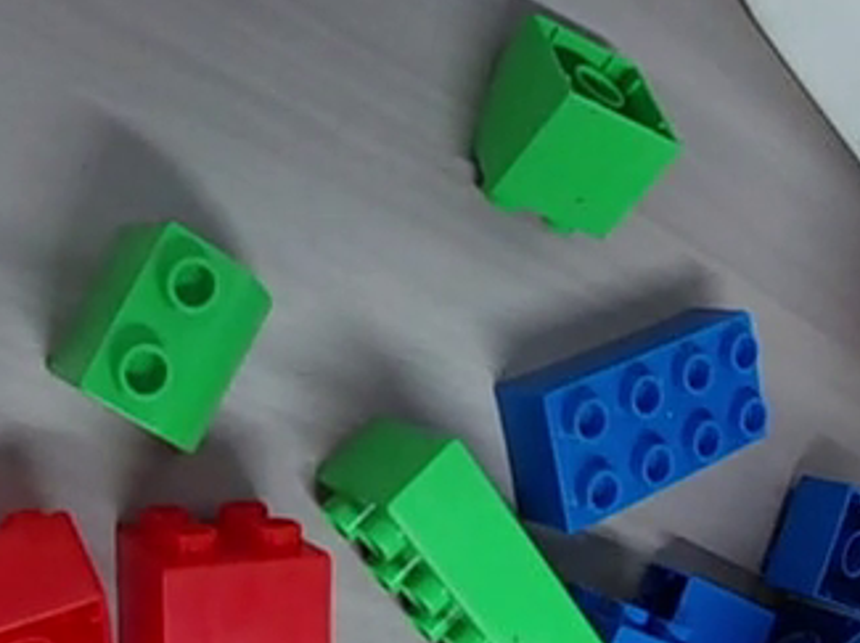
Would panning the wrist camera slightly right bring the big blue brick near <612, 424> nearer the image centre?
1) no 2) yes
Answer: 2) yes
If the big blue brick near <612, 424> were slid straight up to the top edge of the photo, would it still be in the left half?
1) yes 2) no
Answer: 2) no
